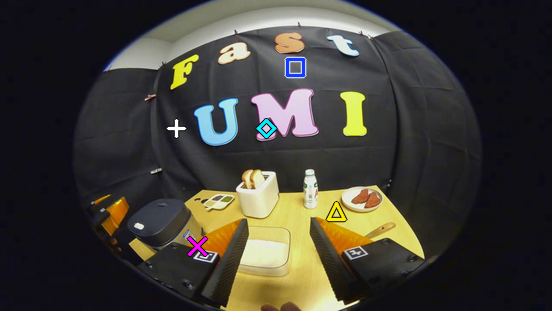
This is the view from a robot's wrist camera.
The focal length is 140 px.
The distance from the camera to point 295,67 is 672 millimeters.
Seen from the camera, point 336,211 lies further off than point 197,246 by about 440 millimeters.
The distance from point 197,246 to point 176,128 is 1098 millimeters.
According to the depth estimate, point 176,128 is 821 millimeters from the camera.
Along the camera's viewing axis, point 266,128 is 777 millimeters out.
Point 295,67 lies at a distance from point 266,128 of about 497 millimeters.
